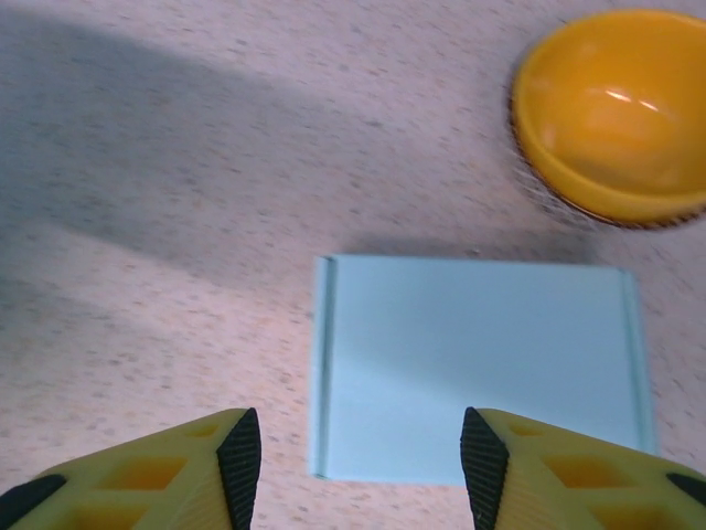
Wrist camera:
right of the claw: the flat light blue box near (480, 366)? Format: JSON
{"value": true}
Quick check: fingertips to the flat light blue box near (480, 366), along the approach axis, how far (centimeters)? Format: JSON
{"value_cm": 8.9}
